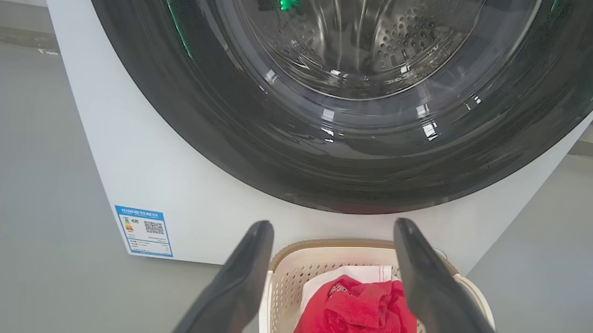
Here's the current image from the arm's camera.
- distance camera the blue label sticker at (x=144, y=231)
- From the viewpoint of this photo, the blue label sticker at (x=144, y=231) is 47 centimeters away.
- Out of point (x=196, y=190) and point (x=553, y=286), which one is the farther away?
- Between point (x=196, y=190) and point (x=553, y=286), the one lying at greater depth is point (x=553, y=286).
- Can you measure point (x=526, y=146) to the blue label sticker at (x=144, y=231)?
- Straight-line distance, point (x=526, y=146) to the blue label sticker at (x=144, y=231): 52 centimeters.
- Taking depth into account, what's the distance between point (x=555, y=292) and the washing machine door at (x=370, y=166)?
- The distance from point (x=555, y=292) to the washing machine door at (x=370, y=166) is 61 centimeters.
- How far is the washing machine door at (x=370, y=166) from where the picture was taken?
- In camera coordinates, the washing machine door at (x=370, y=166) has a depth of 37 centimeters.
